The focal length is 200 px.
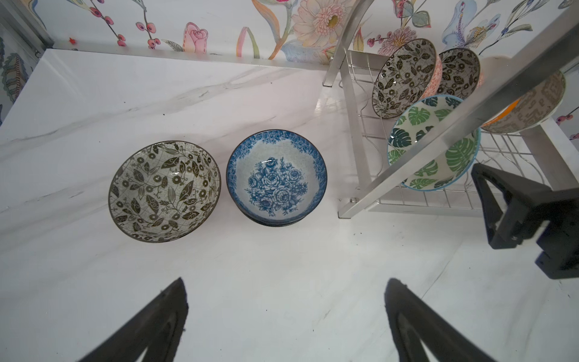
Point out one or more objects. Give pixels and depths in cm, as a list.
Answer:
- green-leaf bowl (457, 156): 25.4 cm
- blue-and-white bowl (277, 179): 28.5 cm
- black-and-white floral bowl (164, 192): 26.9 cm

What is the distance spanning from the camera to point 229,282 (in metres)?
0.250

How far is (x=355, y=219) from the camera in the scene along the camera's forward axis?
0.311 meters

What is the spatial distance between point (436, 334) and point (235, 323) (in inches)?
9.01

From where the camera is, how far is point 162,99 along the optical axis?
1.129 feet

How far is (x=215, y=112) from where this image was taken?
0.350m

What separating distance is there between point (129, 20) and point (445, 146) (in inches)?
20.49

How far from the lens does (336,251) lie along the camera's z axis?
286mm

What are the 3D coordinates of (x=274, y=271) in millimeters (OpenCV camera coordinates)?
(-16, 115, 263)

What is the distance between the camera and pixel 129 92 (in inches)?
13.33

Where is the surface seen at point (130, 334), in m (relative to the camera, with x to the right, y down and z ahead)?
(-0.050, 0.047, 0.065)

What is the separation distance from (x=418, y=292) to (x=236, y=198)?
10.92 inches

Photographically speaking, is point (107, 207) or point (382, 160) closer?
point (107, 207)

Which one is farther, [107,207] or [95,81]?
[95,81]

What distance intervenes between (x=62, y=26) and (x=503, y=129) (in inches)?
32.06

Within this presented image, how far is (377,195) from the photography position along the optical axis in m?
0.232

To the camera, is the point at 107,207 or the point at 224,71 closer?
the point at 107,207

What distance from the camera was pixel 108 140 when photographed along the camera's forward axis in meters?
0.300
